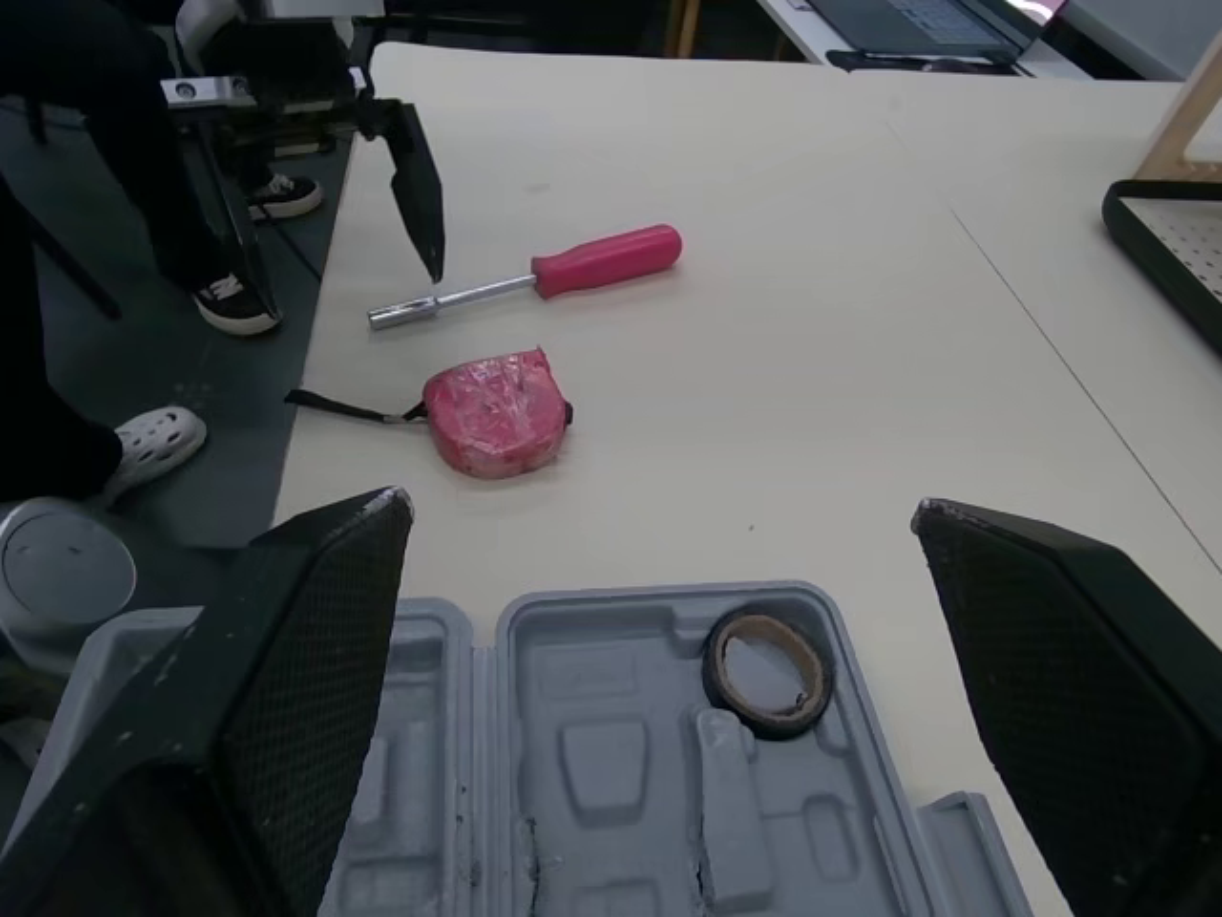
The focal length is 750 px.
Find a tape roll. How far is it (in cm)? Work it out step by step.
Location: (757, 625)
Opposite edges: (708, 634), (820, 714)
Span in pixels = sqrt((820 - 708)^2 + (714 - 634)^2) = 138 px
True span ≈ 4.4 cm
Depth = focal length * true span / span in pixels = 750 * 4.4 / 138 = 23.9 cm
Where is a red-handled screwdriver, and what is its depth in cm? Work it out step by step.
Location: (638, 253)
Opposite edges: (369, 322), (679, 242)
Span in pixels = sqrt((679 - 369)^2 + (322 - 242)^2) = 320 px
True span ≈ 16.7 cm
Depth = focal length * true span / span in pixels = 750 * 16.7 / 320 = 39.1 cm
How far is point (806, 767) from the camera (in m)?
0.235
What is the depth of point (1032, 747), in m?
0.076
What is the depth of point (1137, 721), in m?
0.062
